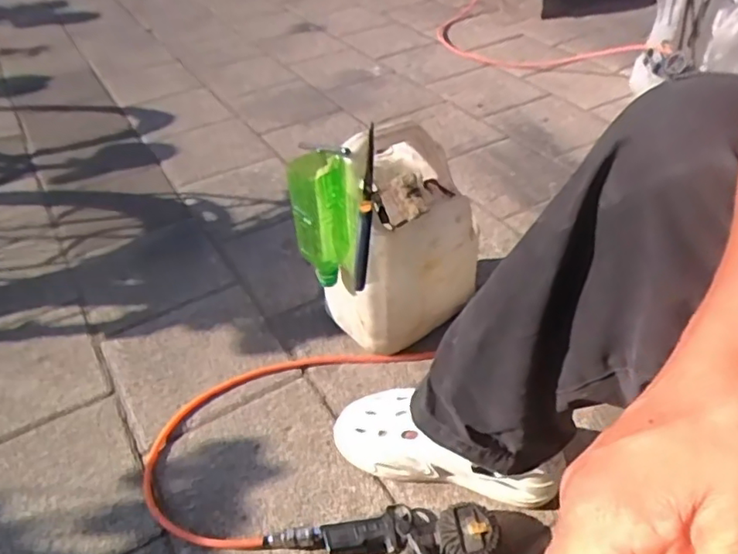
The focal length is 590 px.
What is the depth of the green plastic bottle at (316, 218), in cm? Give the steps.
Opposite edges: (316, 150), (329, 286)
True size parallel to the image plane ≈ 17.2 cm
Apparent size = √((329 - 316)² + (286 - 150)²) = 137 px
Distance from the camera = focal length · true size / apparent size = 590 · 17.2 / 137 = 74.1 cm
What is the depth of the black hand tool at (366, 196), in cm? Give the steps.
Opposite edges: (374, 126), (359, 291)
True size parallel to the image plane ≈ 19.2 cm
Apparent size = √((374 - 359)² + (291 - 126)²) = 166 px
Distance from the camera = focal length · true size / apparent size = 590 · 19.2 / 166 = 68.2 cm
